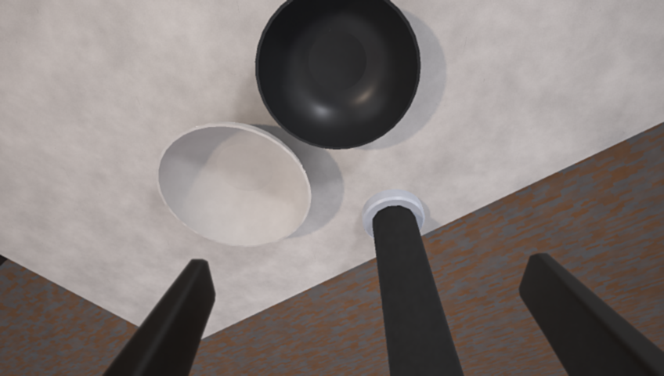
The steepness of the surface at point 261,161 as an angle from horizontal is 0°.
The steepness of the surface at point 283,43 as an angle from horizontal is 47°.
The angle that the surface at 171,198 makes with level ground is 73°.
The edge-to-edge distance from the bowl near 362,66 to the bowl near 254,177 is 0.014 m.
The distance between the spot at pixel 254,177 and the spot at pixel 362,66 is 0.206 m.
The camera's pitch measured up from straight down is 37°.
